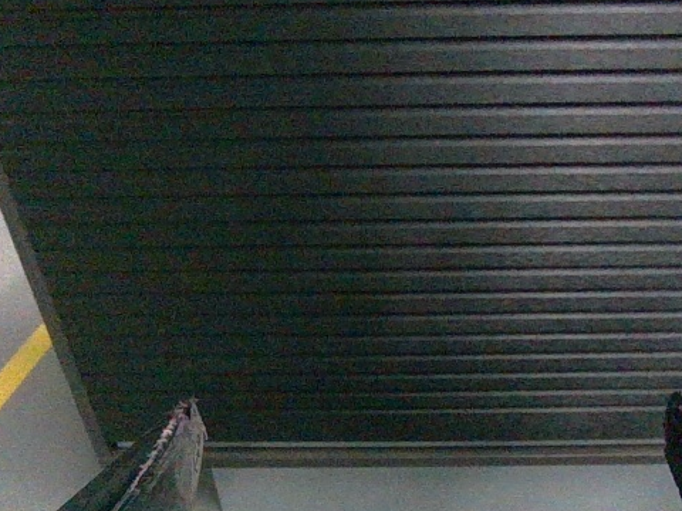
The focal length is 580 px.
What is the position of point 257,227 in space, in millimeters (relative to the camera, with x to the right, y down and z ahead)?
(-67, -22, 476)

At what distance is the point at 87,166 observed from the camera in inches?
18.14

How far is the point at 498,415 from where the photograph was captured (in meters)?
0.56

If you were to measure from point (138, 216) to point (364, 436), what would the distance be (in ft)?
1.00

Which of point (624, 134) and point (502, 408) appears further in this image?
point (502, 408)

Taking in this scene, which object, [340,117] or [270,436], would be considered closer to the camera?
[340,117]

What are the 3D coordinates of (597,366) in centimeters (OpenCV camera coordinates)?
(24.1, 10.5, 51.9)

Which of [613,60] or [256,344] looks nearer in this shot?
[613,60]

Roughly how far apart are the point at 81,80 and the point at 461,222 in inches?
11.80

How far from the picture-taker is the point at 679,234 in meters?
0.45

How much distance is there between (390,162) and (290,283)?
0.14 m

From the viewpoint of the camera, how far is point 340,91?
1.379 feet

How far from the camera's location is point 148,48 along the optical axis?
41.7 centimetres

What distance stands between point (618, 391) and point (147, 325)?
0.45m

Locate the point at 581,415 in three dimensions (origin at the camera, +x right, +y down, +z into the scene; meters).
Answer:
(0.240, 0.159, 0.548)

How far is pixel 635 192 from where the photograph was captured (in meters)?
0.44

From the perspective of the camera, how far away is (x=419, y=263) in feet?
1.58

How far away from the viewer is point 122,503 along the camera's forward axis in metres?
0.07

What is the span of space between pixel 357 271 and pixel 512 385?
193 millimetres

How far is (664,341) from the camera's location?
502 mm

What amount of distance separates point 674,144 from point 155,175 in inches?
15.60
